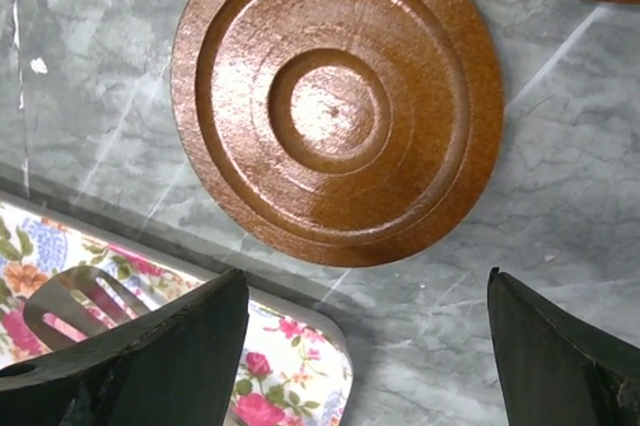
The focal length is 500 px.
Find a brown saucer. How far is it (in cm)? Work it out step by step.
Location: (337, 83)
Opposite edges: (172, 94), (501, 94)
Size in pixels = 501 - 172 = 329 px
Real size ~ 10.7 cm
Depth = focal length * real size / size in pixels = 500 * 10.7 / 329 = 16.3 cm
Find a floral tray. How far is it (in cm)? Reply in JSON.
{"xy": [294, 378], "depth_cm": 22.2}
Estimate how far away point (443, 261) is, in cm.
18.6
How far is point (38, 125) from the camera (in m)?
0.198
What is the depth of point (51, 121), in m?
0.196
